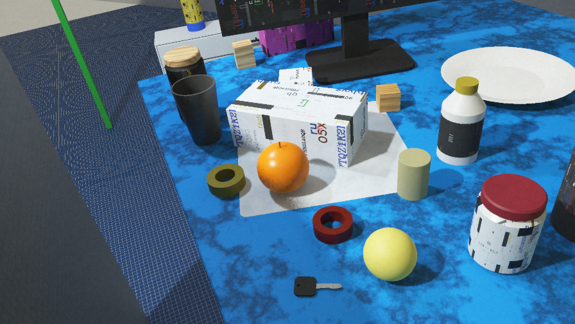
Measure the straight-line distance from the plate located at (512, 74) to the spot at pixel (506, 29). Use meters. Just the number.
0.240

The bottle located at (461, 123) nearer to the lens than the plate located at (512, 74)?
yes

Is the box located at (301, 119) more in the foreground than the spot at pixel (571, 214)?
no

The spot at pixel (178, 89) and the spot at pixel (287, 22): how much farther off is the second one, in meters? Just the number.
0.145

depth of the spot at pixel (311, 76)
Use meters. Just the number.
0.840

Judging from the image, how far is the spot at pixel (178, 89) from the spot at pixel (571, 214), in meters? Just the number.
0.610

How far from the box located at (301, 119) is the bottle located at (461, 123), in meters? Just the number.
0.233

